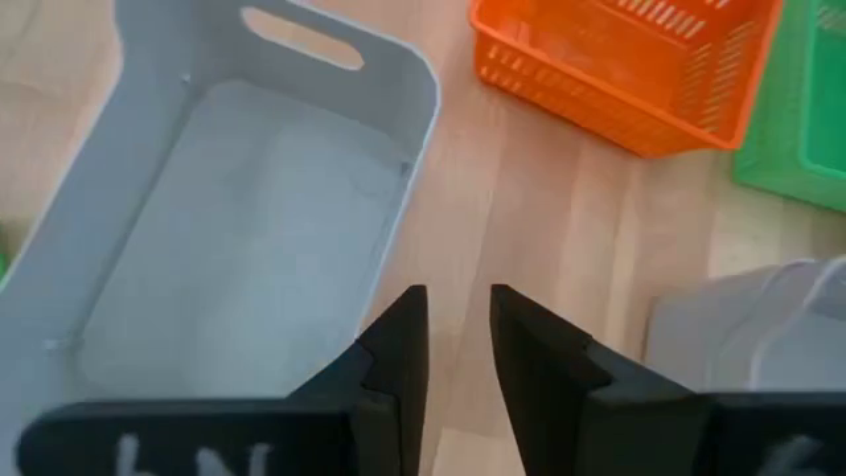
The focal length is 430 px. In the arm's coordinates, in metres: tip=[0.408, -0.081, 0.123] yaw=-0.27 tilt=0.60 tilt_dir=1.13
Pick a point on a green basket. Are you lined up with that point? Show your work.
Green basket: pixel (791, 156)
Spot straight below the gripper: (411, 322)
Offset right in the picture: about 0.209 m
Offset up in the picture: about 0.091 m
Picture right, in the arm's axes = (cos(yaw), sin(yaw)) = (cos(-0.27), sin(-0.27)) = (0.964, -0.267)
Picture up, in the arm's axes = (-sin(yaw), cos(yaw)) = (0.267, 0.964)
Move = offset right * picture right + offset up * picture up = 0.209 * (0.964, -0.267) + 0.091 * (0.267, 0.964) = (0.226, 0.032) m
Goal = tip + move = (0.408, -0.081) + (0.226, 0.032) = (0.634, -0.049) m
Distance to move = sqrt(0.226^2 + 0.032^2) = 0.228 m
Lined up (within 0.02 m)? 0.228 >= 0.02, so no
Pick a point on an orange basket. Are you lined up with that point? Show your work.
Orange basket: pixel (639, 66)
Spot straight below the gripper: (411, 322)
Offset right in the picture: about 0.148 m
Offset up in the picture: about 0.164 m
Picture right, in the arm's axes = (cos(yaw), sin(yaw)) = (cos(-0.27), sin(-0.27)) = (0.964, -0.267)
Picture up, in the arm's axes = (-sin(yaw), cos(yaw)) = (0.267, 0.964)
Move = offset right * picture right + offset up * picture up = 0.148 * (0.964, -0.267) + 0.164 * (0.267, 0.964) = (0.186, 0.119) m
Goal = tip + move = (0.408, -0.081) + (0.186, 0.119) = (0.594, 0.038) m
Distance to move = sqrt(0.186^2 + 0.119^2) = 0.221 m
Lined up (within 0.02 m)? 0.221 >= 0.02, so no
